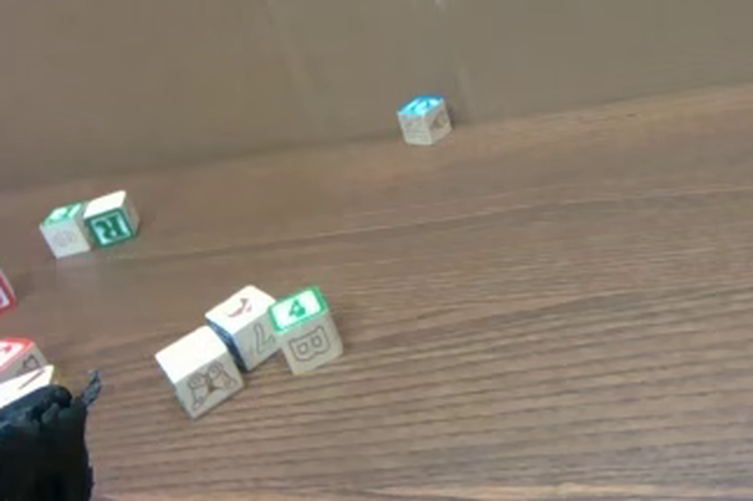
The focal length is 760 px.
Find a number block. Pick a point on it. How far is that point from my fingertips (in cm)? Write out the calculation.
Where the fingertips would meet: at (483, 430), depth ~ 9.5 cm
Number block: at (301, 320), depth ~ 39.6 cm
Forward = object depth - fingertip depth = 39.6 - 9.5 = 30.1 cm
Right of the fingertips ~ -9.6 cm
Down from the fingertips ~ 5.3 cm
Total distance = sqrt(forward**2 + right**2 + down**2) = sqrt(30.1**2 + (-9.6)**2 + 5.3**2) = 32.0 cm
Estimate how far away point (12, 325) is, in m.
0.52
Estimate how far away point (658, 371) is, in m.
0.34
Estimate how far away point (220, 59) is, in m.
0.68
